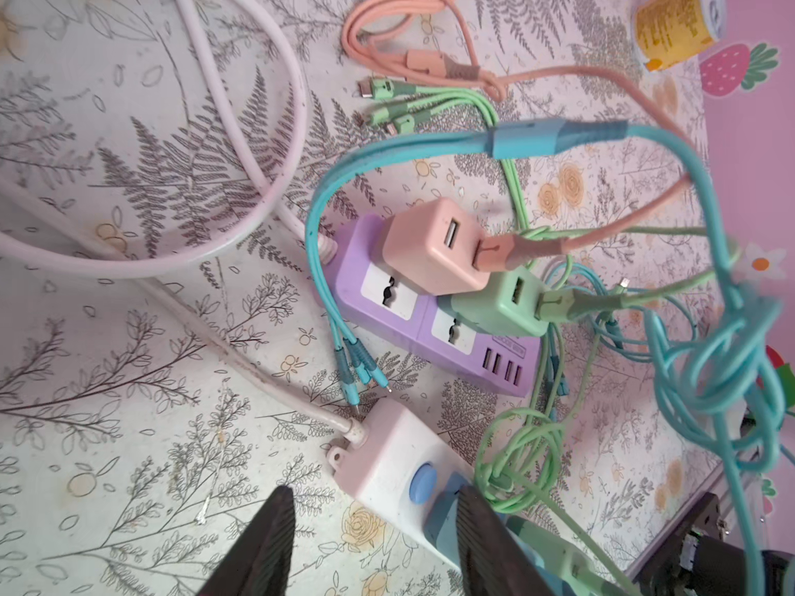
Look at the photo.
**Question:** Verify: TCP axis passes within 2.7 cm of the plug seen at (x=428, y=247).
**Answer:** No

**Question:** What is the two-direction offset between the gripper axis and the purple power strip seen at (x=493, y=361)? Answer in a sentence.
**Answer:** It's 7.7 cm right and 4.2 cm down in the gripper's frame.

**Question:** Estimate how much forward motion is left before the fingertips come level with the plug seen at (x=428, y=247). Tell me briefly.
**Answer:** 7.4 cm along the approach axis.

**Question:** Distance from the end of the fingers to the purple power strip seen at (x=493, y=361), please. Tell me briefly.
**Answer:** My estimate: 15.0 cm.

